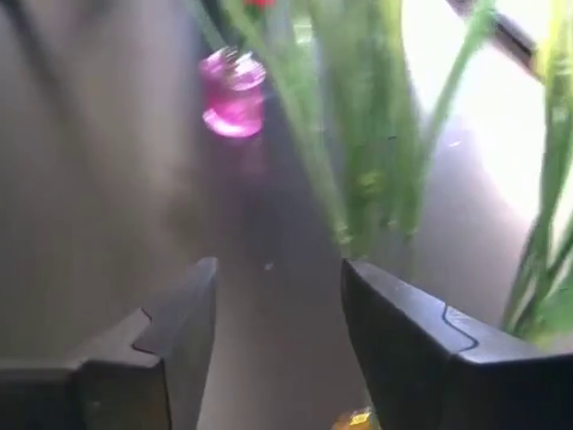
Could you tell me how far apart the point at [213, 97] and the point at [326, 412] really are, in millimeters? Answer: 323 millimeters.
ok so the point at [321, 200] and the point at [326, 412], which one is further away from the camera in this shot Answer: The point at [321, 200].
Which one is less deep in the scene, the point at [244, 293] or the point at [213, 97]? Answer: The point at [244, 293].
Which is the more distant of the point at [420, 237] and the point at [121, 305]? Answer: The point at [420, 237].
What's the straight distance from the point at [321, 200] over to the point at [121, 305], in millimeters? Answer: 212 millimeters.
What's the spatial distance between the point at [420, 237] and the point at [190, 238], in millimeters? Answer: 219 millimeters.
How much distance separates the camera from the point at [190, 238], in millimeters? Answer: 357 millimeters.
